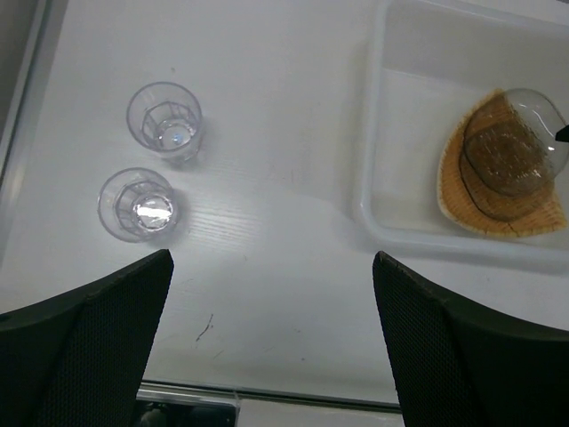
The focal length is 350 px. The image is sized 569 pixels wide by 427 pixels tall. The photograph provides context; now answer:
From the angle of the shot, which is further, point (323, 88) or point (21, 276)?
point (323, 88)

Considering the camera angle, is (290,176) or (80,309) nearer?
(80,309)

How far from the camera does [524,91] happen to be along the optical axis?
21.45 inches

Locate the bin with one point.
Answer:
[373, 132]

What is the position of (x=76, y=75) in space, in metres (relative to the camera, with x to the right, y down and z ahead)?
(-0.282, -0.193, 0.470)

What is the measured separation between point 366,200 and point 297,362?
242 millimetres

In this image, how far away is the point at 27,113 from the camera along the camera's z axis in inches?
18.03

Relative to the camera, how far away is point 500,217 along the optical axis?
51.9cm

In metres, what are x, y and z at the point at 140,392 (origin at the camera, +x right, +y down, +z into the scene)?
(-0.176, 0.215, 0.423)

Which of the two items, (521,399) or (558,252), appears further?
(558,252)

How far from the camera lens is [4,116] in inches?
17.91

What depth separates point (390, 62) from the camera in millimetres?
532

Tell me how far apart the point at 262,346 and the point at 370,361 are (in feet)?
0.51

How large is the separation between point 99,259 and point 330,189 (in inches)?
12.84

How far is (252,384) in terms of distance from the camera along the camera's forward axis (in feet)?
1.52

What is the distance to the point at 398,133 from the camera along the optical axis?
0.53 meters

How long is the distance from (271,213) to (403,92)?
280 millimetres

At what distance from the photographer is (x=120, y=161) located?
467 mm
